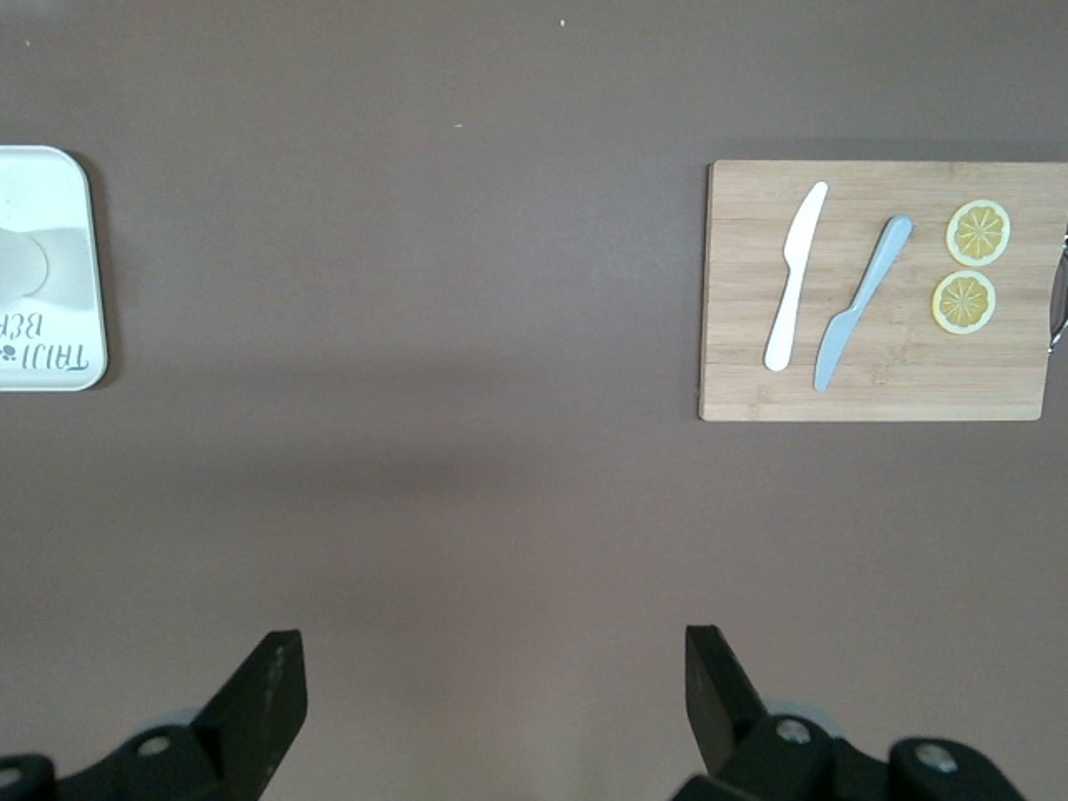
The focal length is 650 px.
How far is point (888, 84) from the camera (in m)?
0.58
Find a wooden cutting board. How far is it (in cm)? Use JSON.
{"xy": [903, 367], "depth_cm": 60.6}
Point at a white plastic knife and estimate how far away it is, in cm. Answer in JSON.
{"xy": [803, 229], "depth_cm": 58.2}
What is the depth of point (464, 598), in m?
0.65
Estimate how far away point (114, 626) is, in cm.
65.4
